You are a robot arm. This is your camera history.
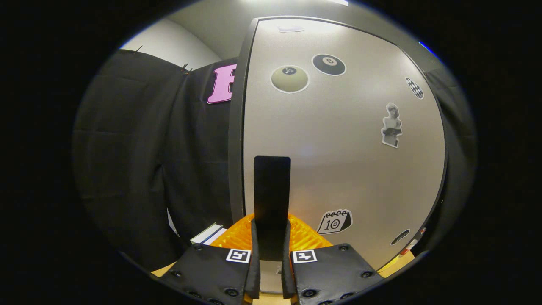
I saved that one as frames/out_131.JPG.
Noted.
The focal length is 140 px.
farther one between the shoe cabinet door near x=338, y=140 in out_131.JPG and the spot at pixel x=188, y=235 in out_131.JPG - the spot at pixel x=188, y=235 in out_131.JPG
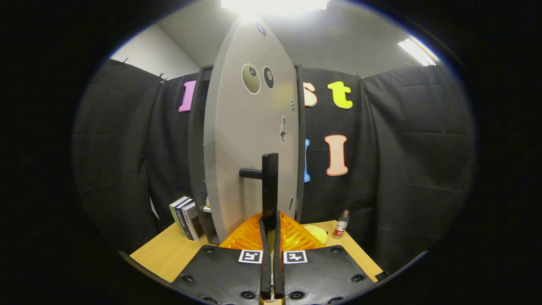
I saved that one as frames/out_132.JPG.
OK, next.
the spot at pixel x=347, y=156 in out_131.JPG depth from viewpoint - 0.134 metres
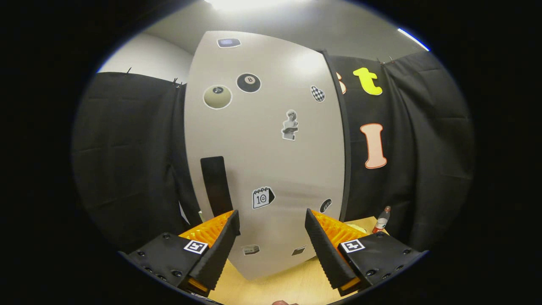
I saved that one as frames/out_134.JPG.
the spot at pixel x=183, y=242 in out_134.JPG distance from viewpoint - 0.063 metres
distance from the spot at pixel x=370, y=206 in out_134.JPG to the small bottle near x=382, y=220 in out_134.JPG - 0.309 metres
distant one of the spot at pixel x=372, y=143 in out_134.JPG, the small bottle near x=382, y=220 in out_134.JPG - the spot at pixel x=372, y=143 in out_134.JPG
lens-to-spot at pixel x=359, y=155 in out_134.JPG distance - 0.716 metres
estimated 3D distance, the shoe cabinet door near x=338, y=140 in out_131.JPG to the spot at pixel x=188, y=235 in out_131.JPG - 0.802 metres
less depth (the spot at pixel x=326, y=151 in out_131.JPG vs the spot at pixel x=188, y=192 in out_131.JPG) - the spot at pixel x=326, y=151 in out_131.JPG
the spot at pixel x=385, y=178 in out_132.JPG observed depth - 0.521 metres
